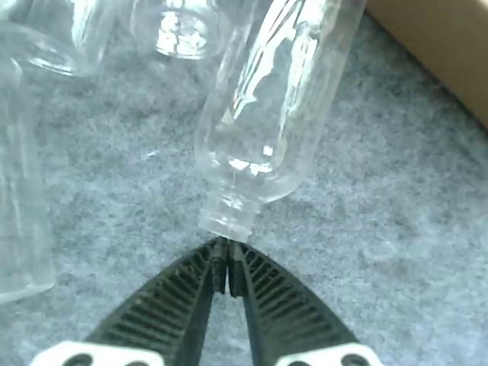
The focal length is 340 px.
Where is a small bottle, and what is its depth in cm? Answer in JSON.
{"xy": [261, 122], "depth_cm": 14.3}
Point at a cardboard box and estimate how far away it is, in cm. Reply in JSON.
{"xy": [444, 32], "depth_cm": 12.8}
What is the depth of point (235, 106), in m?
0.145
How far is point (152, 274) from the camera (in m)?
0.136
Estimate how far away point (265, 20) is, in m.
0.147
